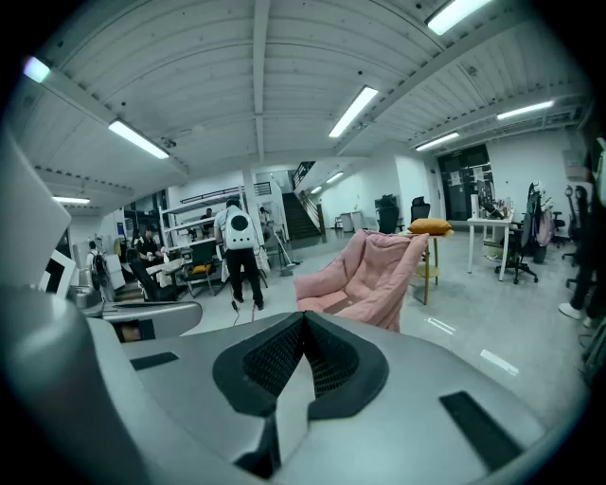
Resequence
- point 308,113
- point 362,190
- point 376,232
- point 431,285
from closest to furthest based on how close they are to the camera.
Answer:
point 376,232 → point 431,285 → point 308,113 → point 362,190

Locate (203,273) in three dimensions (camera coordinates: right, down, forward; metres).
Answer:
(-1.812, 0.576, 2.219)

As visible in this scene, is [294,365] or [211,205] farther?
[211,205]

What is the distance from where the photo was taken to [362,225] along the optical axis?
4603mm

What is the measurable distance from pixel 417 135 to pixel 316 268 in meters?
4.402

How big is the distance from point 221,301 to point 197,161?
3081 mm

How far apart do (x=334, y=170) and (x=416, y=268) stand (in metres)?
4.790

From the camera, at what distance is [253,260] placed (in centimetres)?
182.3

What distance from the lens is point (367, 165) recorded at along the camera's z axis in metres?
3.940

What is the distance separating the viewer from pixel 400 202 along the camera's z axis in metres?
3.298

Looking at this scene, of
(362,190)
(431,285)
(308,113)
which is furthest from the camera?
(362,190)

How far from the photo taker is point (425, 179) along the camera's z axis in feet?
11.231

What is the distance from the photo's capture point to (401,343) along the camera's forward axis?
0.182ft

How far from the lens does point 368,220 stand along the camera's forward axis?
4.310 meters

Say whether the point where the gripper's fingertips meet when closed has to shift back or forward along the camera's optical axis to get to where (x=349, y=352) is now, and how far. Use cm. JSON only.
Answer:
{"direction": "back", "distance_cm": 4.7}

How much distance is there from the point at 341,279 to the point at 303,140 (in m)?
3.254

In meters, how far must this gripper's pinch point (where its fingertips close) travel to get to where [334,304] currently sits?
0.917

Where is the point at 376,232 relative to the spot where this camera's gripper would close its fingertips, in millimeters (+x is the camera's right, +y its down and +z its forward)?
(556, -118, 919)

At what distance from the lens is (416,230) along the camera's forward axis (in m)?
1.165

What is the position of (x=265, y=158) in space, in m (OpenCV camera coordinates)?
(-0.958, -2.038, 3.189)

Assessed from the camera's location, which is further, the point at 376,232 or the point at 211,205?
the point at 211,205

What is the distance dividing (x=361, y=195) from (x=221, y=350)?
5058 mm

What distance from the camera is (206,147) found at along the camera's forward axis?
7.321ft

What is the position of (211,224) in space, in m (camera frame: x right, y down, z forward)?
(-2.041, -0.376, 2.820)

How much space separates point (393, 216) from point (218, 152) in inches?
140.95

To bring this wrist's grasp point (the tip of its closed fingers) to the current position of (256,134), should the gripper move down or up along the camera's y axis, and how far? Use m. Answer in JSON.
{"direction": "up", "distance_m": 2.133}

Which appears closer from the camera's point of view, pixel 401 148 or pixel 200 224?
pixel 200 224
